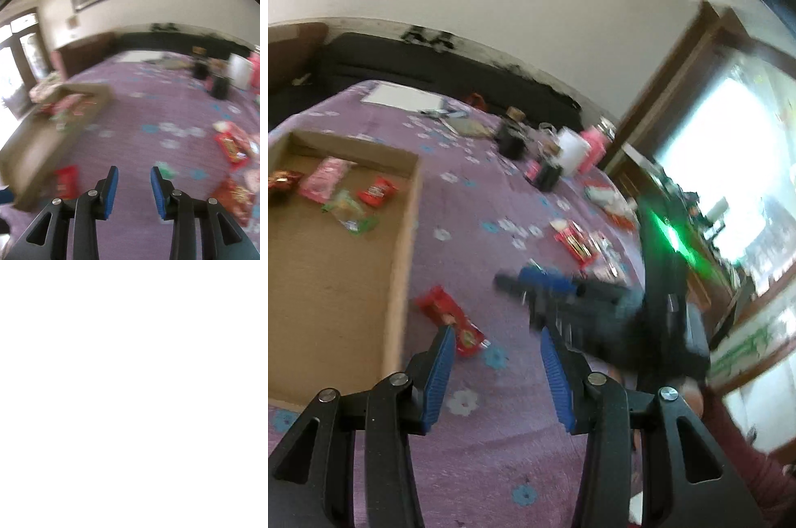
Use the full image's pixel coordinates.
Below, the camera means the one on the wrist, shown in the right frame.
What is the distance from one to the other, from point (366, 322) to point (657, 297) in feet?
0.671

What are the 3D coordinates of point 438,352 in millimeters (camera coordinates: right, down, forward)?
(-36, 35, 89)

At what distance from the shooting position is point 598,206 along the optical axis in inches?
22.47

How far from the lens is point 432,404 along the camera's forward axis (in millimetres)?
68

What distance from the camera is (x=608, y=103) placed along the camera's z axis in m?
1.610

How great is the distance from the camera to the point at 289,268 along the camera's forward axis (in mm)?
132

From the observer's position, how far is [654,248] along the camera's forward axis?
140mm

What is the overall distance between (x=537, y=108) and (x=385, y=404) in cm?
171.7

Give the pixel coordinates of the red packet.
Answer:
(450, 320)

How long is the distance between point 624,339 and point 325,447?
152 millimetres

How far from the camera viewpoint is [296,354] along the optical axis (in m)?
0.106

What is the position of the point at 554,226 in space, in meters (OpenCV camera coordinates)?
(0.036, -0.060, 0.399)

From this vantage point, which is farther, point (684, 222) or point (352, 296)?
point (352, 296)

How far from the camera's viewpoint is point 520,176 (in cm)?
46.2

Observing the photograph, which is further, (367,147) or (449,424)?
(367,147)

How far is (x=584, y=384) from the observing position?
77 millimetres

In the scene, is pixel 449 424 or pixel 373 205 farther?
pixel 373 205

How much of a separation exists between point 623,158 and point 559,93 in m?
0.631
